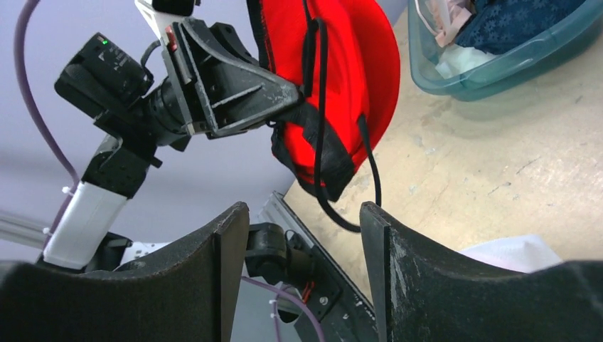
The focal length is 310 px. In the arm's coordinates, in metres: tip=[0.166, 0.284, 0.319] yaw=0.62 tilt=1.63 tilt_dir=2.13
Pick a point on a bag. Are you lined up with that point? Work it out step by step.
Bag: pixel (325, 39)
Spot straight below the gripper: (539, 335)
Offset right in the picture ≈ 0.040 m (as if seen from straight overhead; perspective puts the point's pixel left of the landing spot)
Offset up in the picture ≈ 0.091 m
Picture right, in the arm's axes = (cos(yaw), sin(yaw)) = (cos(0.62), sin(0.62)) = (0.814, 0.581)
Picture up, in the arm's axes = (-sin(yaw), cos(yaw)) = (-0.581, 0.814)
Move = offset right × picture right + offset up × picture up = 0.040 × (0.814, 0.581) + 0.091 × (-0.581, 0.814) = (-0.020, 0.097) m
New position = tip + move = (0.166, 0.284) + (-0.020, 0.097) = (0.146, 0.381) m
Distance to move = √((-0.020)² + 0.097²) = 0.099 m
Lined up (within 0.02 m)? 0.099 ≥ 0.02, so no
